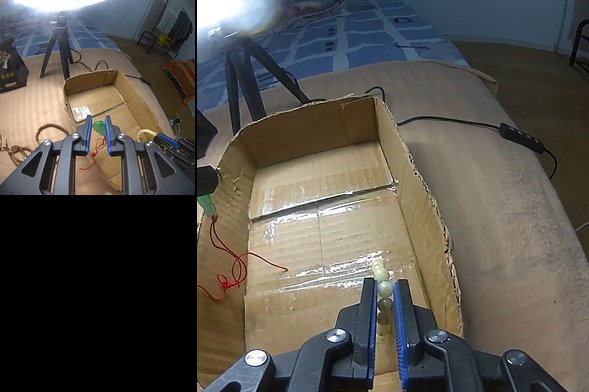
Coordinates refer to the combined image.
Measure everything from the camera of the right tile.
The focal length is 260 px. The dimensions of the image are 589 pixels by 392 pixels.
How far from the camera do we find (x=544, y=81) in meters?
1.10

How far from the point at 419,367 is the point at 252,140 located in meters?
0.28

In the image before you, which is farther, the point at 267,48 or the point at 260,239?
the point at 267,48

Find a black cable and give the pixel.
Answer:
(463, 122)

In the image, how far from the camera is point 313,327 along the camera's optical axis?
17.2 cm

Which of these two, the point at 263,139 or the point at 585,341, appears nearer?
the point at 585,341

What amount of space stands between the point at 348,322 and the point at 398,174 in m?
0.16

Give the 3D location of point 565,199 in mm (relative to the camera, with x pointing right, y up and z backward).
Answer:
(513, 0, -646)

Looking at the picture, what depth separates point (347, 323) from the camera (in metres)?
0.09

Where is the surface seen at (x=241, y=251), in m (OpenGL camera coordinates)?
(-0.143, -0.050, -0.210)

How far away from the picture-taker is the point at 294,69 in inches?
20.23

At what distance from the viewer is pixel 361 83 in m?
0.40

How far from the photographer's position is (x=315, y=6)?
77.0 cm

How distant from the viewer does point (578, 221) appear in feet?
1.96

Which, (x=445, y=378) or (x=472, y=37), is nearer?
(x=445, y=378)

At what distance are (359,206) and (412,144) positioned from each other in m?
0.10

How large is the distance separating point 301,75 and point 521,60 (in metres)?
1.35

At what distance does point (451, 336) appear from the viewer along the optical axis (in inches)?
3.02
